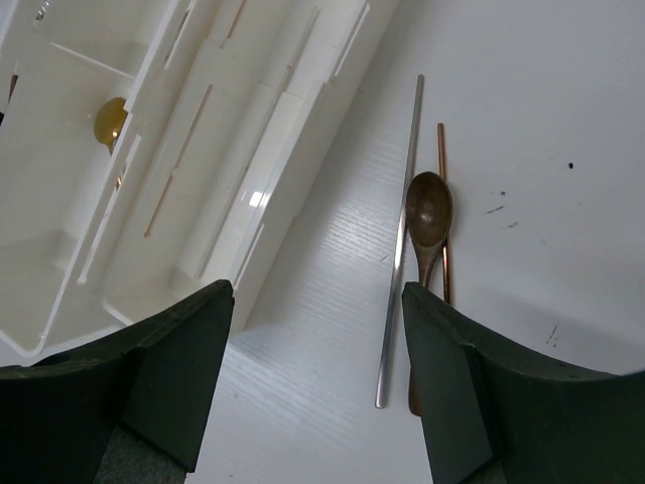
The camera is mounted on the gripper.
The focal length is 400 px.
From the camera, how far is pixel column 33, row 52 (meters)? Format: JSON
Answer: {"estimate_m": 0.300}
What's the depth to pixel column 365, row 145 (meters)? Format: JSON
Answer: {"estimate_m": 0.289}
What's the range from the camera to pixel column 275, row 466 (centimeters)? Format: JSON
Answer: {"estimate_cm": 29.6}
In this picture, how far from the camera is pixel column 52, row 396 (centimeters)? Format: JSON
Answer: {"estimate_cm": 5.5}
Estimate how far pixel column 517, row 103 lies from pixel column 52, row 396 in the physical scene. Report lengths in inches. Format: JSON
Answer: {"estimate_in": 11.1}
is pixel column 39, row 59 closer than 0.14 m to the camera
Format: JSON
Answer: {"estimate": false}
